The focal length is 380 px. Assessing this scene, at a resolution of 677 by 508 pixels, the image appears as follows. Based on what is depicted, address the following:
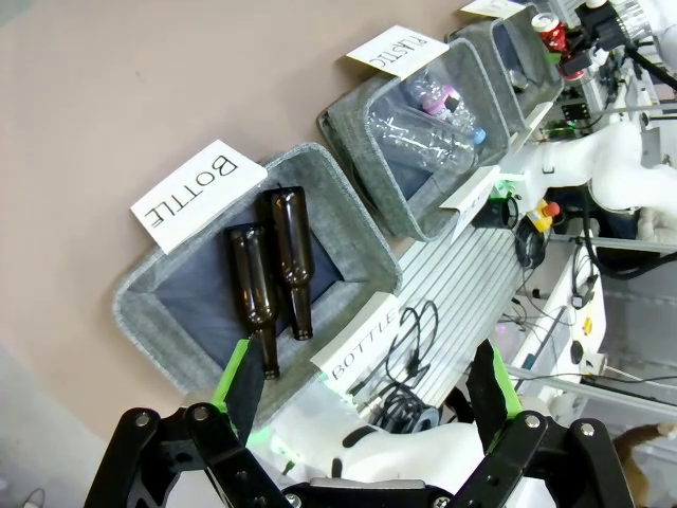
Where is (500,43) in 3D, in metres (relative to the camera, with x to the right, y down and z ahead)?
(0.303, -0.450, 0.613)

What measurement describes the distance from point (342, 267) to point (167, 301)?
0.228m

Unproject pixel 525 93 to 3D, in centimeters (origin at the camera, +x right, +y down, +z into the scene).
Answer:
(36.9, -37.1, 66.9)

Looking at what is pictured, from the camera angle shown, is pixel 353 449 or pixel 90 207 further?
pixel 353 449

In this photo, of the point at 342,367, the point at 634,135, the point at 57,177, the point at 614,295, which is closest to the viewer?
the point at 57,177

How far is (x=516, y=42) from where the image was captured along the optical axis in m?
0.625

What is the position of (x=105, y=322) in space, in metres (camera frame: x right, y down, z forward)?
(-0.270, 0.054, 0.368)

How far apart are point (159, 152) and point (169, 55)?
11.7cm

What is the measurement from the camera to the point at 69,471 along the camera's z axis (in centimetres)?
35.9

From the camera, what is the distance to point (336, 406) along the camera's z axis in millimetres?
580

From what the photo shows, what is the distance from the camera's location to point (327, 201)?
452 millimetres

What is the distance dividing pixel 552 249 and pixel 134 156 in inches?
44.56

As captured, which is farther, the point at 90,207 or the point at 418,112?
the point at 418,112

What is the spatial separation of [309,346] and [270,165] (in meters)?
0.237

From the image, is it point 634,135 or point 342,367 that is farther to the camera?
point 634,135

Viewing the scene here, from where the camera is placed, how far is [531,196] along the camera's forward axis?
850 millimetres

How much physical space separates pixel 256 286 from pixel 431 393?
1.856ft

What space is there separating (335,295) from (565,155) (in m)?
0.618

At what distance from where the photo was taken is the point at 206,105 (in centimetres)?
39.4

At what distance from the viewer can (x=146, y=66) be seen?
346mm

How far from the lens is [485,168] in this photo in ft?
1.879

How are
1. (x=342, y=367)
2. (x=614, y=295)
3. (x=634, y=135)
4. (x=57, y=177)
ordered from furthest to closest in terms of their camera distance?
(x=614, y=295), (x=634, y=135), (x=342, y=367), (x=57, y=177)

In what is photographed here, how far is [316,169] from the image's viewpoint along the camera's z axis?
1.369ft
